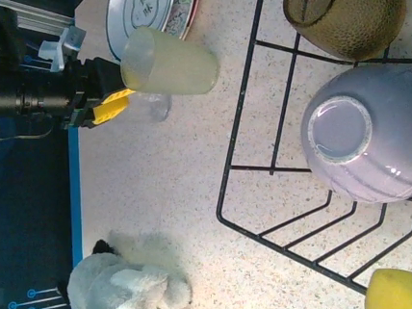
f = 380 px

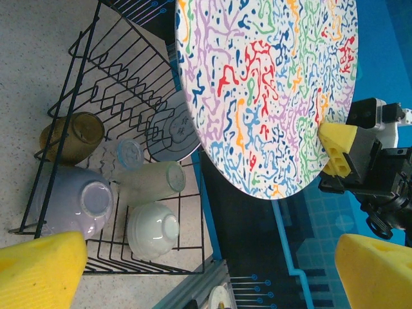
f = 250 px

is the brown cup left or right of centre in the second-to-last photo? right
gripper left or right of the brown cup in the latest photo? right
